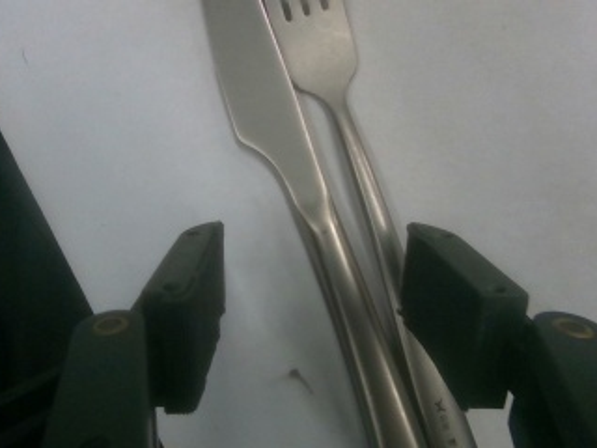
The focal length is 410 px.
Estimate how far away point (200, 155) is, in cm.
12.8
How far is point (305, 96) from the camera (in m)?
0.127
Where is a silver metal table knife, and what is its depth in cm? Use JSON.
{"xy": [265, 114], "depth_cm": 12.8}
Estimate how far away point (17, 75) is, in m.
0.134
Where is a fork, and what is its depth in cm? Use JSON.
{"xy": [308, 23], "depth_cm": 12.9}
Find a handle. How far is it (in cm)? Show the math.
Position in the image: (329, 252)
Endpoints: (338, 337), (377, 323)
Apparent size = √((377 − 338)² + (337 − 323)²) = 41 px
Actual size ≈ 1.2 cm
Depth = focal length × actual size / apparent size = 410 × 1.2 / 41 = 12.0 cm
